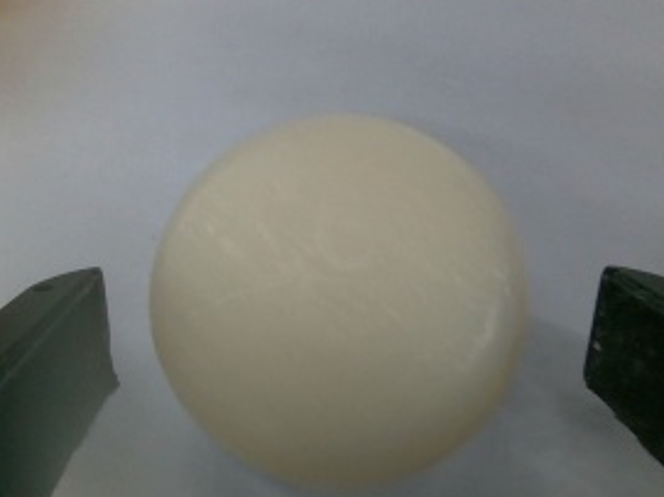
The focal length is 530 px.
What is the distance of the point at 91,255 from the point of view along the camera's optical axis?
0.441 feet

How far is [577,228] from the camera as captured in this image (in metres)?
0.125

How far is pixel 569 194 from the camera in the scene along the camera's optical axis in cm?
12.8

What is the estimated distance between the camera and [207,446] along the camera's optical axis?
0.119 meters

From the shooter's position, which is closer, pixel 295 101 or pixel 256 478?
pixel 256 478

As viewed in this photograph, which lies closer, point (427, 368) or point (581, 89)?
point (427, 368)

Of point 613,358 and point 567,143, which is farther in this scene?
point 567,143

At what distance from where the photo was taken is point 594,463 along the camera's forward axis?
11.1 centimetres

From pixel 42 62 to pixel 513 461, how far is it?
165 millimetres

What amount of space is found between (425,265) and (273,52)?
0.087m

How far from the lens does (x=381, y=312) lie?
87 mm

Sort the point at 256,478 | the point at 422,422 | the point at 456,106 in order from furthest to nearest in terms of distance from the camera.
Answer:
the point at 456,106, the point at 256,478, the point at 422,422

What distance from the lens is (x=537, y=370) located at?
11.7 cm

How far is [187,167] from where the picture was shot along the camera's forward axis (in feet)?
0.457

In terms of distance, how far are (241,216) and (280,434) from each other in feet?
0.123

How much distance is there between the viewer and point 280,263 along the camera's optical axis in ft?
0.299

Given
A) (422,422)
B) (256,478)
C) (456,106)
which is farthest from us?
(456,106)

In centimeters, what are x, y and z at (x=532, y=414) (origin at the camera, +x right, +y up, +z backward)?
(4.2, -3.5, -11.5)

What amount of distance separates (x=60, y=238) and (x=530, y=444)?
124 millimetres

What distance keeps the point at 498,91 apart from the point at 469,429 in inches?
3.43

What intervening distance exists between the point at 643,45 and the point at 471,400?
0.347ft

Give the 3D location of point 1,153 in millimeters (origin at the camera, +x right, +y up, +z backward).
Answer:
(-95, 27, -146)

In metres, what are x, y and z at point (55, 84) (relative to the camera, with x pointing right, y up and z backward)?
(-0.081, 0.048, -0.151)
